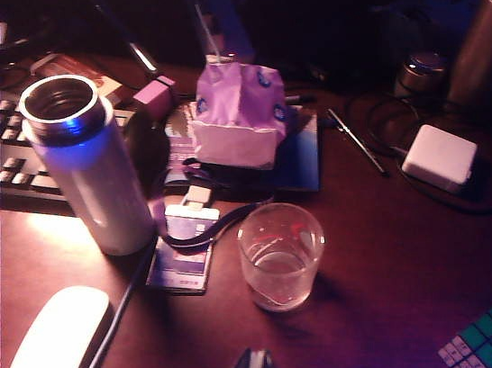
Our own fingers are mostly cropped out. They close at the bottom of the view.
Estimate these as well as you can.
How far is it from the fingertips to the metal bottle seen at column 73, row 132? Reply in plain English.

Straight-line range from the fingertips to the metal bottle seen at column 73, row 132: 27.8 cm.

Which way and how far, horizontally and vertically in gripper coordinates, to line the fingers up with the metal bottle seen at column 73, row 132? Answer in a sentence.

To line the gripper up with the metal bottle seen at column 73, row 132 in its own frame, it should move 16.0 cm left and 3.1 cm down.

